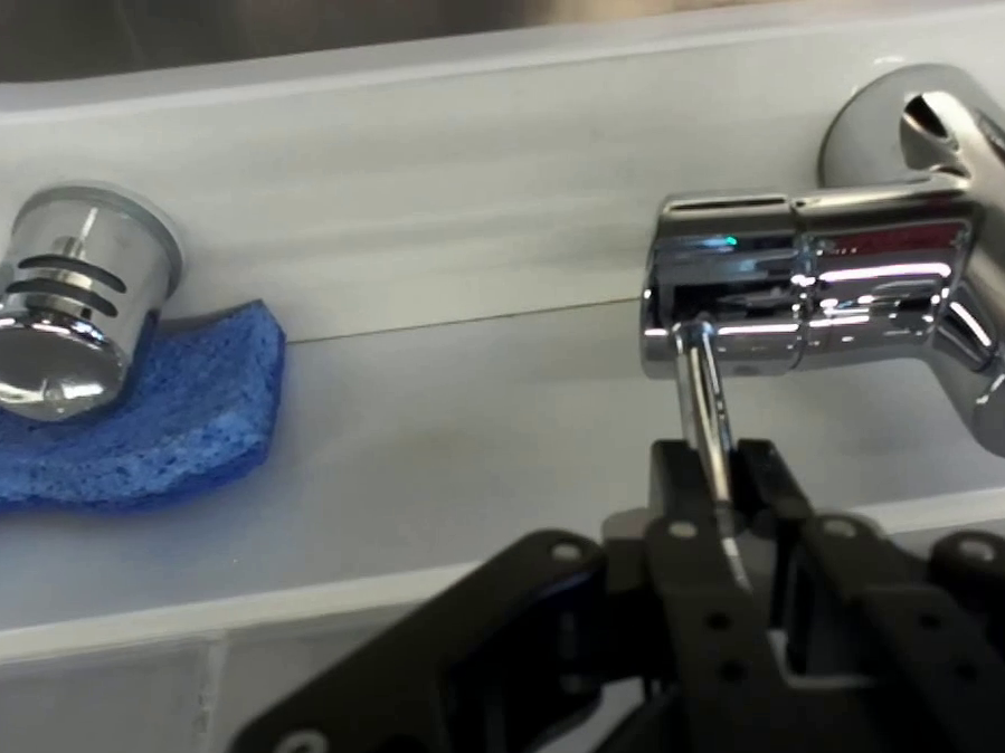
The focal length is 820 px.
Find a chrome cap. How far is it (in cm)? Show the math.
Position in the image: (48, 346)
Edges: (15, 414), (124, 196)
Span in the image = √((124 - 15)² + (414 - 196)²) = 244 px
Actual span ≈ 6.8 cm
Depth = focal length · actual span / span in the image = 820 · 6.8 / 244 = 22.9 cm
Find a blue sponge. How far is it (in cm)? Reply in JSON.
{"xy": [210, 391], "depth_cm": 23.8}
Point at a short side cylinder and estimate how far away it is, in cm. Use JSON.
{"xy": [790, 286], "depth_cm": 20.1}
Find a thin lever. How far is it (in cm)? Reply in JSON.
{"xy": [700, 384], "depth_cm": 18.9}
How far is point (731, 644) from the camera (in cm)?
9.3
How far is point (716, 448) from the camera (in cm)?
16.8
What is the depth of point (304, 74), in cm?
22.8
